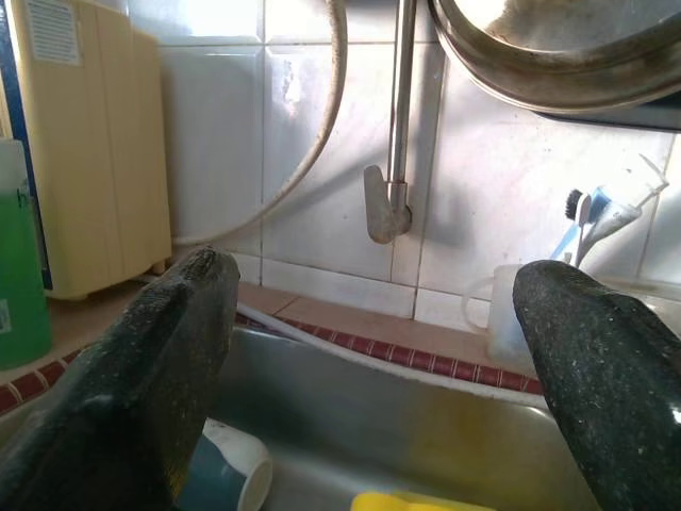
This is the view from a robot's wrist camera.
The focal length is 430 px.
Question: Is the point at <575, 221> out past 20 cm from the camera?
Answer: Yes

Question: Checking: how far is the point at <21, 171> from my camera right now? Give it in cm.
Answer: 31.3 cm

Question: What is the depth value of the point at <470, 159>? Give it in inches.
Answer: 15.9 in

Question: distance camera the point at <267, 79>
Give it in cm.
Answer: 46.4 cm

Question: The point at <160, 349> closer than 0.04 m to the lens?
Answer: No

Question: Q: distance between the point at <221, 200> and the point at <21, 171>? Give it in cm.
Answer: 22.4 cm

